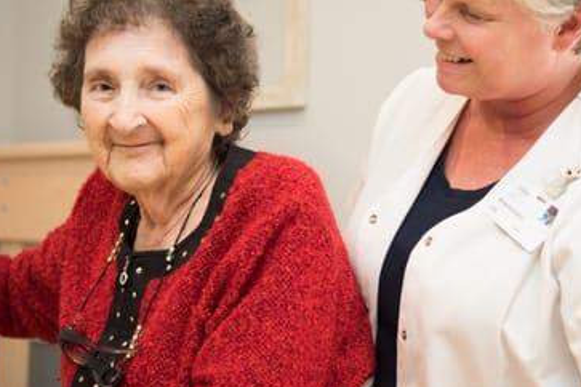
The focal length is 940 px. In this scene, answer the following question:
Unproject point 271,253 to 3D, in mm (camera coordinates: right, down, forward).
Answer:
(-25, 79, 1257)

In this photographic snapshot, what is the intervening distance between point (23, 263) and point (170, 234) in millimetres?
392

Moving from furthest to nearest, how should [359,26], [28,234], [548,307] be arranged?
1. [28,234]
2. [359,26]
3. [548,307]

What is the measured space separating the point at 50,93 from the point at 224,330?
2162mm

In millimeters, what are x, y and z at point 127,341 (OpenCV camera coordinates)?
(-227, 206, 1337)

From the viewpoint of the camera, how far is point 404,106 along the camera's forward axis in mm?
1594

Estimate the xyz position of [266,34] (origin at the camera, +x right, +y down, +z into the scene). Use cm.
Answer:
(-6, -41, 245)

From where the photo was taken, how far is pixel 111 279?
1.44 metres

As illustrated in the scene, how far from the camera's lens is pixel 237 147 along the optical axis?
4.77ft

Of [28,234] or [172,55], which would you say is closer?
[172,55]

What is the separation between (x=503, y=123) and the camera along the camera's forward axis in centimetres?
140

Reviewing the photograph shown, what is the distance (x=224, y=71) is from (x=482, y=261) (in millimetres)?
470

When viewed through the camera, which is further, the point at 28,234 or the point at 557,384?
the point at 28,234

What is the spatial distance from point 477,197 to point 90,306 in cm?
60

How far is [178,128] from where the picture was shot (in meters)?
1.36

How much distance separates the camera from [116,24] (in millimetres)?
1374

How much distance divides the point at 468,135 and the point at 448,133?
36 millimetres

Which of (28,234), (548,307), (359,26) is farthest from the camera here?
(28,234)

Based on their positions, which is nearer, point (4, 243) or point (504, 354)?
point (504, 354)

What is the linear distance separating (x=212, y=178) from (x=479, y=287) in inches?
17.3

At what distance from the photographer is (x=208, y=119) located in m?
1.41

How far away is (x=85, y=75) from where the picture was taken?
1401 mm

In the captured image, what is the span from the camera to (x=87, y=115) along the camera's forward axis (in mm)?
1386
